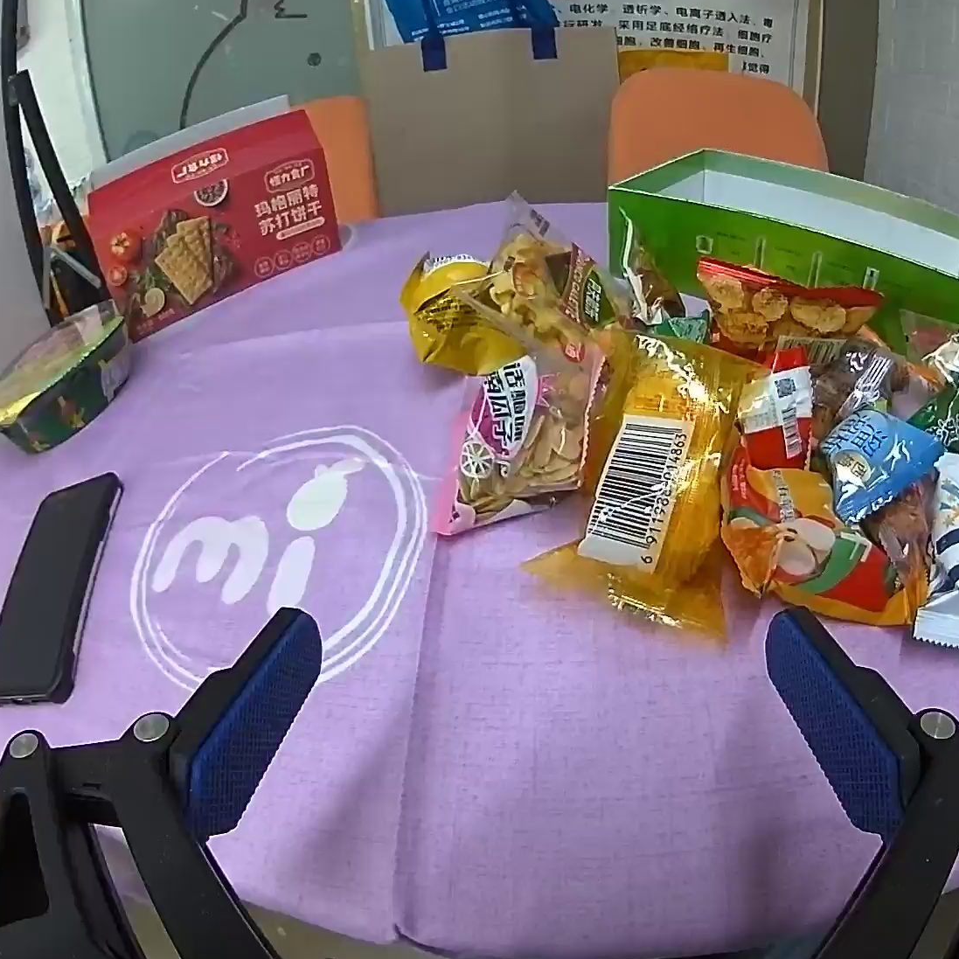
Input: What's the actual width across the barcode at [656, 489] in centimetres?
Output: 2.4 centimetres
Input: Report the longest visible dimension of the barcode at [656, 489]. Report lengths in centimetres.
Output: 5.1 centimetres
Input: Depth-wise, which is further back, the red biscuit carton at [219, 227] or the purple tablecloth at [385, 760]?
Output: The red biscuit carton
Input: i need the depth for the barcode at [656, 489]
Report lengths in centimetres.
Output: 16.3 centimetres
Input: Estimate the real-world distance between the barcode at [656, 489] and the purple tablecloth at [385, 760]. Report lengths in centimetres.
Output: 12.1 centimetres
